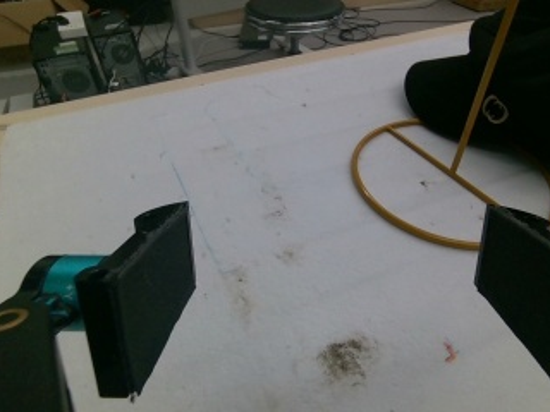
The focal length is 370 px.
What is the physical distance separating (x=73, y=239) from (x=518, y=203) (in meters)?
0.32

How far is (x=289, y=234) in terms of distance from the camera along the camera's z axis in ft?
0.84

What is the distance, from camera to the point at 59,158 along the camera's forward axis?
335 millimetres

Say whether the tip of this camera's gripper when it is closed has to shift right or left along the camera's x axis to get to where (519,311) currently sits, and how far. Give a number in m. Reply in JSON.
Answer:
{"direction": "right", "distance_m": 0.040}

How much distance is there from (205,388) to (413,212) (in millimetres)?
179

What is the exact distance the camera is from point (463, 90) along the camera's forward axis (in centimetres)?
31.5

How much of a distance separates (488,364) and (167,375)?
165 millimetres

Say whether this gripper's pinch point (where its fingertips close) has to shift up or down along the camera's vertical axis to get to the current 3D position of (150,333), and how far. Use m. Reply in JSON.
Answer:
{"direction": "down", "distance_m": 0.019}

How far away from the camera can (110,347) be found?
7.1 cm

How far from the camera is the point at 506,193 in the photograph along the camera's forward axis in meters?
0.28

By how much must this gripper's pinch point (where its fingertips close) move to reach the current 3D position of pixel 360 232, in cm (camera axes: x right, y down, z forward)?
(4.2, 1.1, 14.2)

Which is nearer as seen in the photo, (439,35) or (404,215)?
(404,215)

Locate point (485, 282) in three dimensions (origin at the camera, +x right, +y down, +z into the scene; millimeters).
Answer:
(56, 21, 96)

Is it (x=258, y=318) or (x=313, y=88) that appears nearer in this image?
(x=258, y=318)

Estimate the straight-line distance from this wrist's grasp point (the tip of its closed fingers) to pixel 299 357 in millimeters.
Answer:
109

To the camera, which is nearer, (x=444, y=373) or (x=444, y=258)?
(x=444, y=373)

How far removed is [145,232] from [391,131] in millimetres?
299

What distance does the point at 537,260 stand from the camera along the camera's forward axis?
7.5cm

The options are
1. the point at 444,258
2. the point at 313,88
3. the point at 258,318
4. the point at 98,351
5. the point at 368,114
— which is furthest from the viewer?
the point at 313,88

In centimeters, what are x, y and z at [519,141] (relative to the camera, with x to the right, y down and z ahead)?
(21.1, -5.6, 30.7)

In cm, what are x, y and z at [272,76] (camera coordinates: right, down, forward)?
(-0.2, -15.2, 43.8)

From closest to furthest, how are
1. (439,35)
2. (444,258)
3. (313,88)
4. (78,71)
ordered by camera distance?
(444,258), (313,88), (439,35), (78,71)

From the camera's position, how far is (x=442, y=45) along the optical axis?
49.3 cm

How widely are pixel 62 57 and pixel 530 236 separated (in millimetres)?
1499

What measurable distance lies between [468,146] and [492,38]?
9.2 cm

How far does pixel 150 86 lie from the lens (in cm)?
43.7

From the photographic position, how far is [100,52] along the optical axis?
1.47 m
